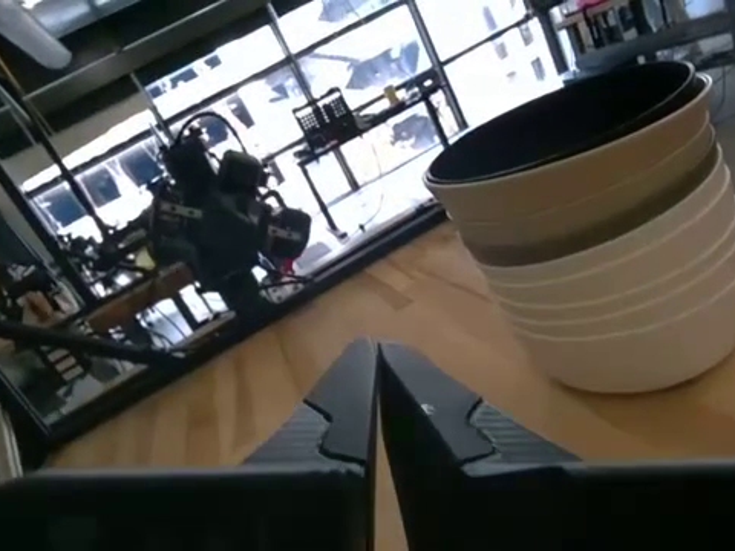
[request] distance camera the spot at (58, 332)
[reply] 67 centimetres
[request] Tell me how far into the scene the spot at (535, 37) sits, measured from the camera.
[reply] 443 centimetres
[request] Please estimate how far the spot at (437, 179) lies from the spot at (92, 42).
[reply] 463 centimetres
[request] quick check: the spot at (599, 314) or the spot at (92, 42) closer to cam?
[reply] the spot at (599, 314)
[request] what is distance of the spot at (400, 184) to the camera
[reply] 441 centimetres
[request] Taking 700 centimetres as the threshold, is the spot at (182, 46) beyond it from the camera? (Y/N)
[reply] N
